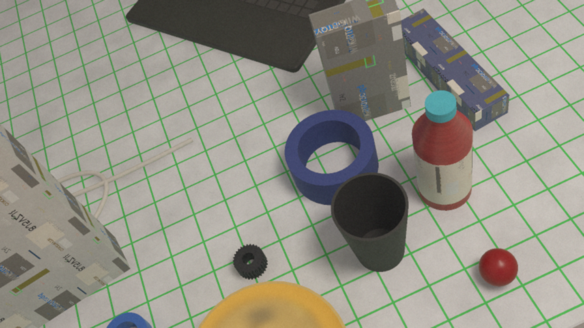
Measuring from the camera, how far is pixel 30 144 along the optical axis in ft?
3.131

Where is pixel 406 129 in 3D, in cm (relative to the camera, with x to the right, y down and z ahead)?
(14.4, -4.4, 82.4)

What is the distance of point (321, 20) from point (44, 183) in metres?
0.336

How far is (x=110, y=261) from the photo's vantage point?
0.772 meters

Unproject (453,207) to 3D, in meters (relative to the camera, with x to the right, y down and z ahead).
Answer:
(0.185, 0.050, 0.746)

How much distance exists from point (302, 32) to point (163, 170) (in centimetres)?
27.9

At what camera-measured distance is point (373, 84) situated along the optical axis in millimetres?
787

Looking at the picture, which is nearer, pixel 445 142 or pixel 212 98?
pixel 445 142

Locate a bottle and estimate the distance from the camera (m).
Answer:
[443,153], 0.655 m

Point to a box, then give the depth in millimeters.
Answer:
(363,56), 745 millimeters

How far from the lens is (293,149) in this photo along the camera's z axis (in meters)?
0.786

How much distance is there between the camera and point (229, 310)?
710 mm

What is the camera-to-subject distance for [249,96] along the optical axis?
91.0cm

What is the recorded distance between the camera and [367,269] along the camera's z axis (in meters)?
0.734

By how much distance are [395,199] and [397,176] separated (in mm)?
106

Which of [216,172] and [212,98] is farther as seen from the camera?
[212,98]

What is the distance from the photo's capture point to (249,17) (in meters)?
0.977

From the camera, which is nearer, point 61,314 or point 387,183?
point 387,183

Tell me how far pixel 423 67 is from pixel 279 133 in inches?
8.16
